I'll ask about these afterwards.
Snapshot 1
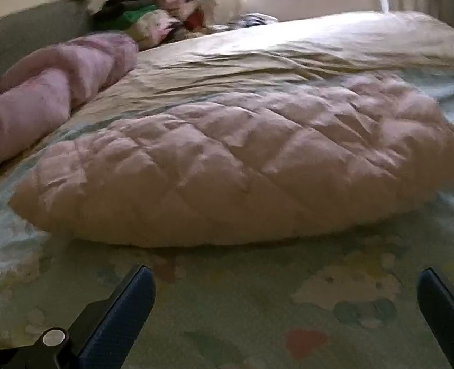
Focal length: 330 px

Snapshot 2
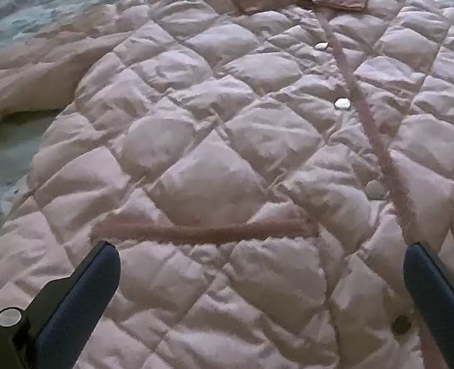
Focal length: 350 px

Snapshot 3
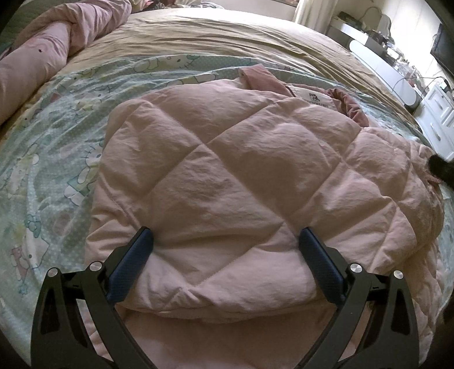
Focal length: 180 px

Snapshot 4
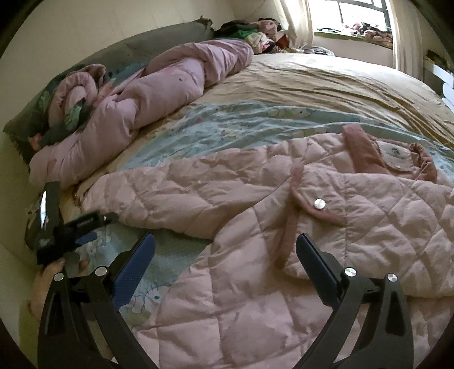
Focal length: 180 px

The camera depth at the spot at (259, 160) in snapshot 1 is 316 millimeters.
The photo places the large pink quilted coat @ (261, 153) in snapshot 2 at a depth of 255 millimeters.
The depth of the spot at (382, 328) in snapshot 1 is 216 millimeters.
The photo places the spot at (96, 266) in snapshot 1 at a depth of 372 millimeters.
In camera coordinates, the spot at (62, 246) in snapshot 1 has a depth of 427 millimeters.
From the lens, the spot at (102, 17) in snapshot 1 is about 2019 millimeters away.
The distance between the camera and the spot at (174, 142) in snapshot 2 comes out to 265 millimeters.
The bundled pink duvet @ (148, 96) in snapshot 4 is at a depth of 564 millimeters.
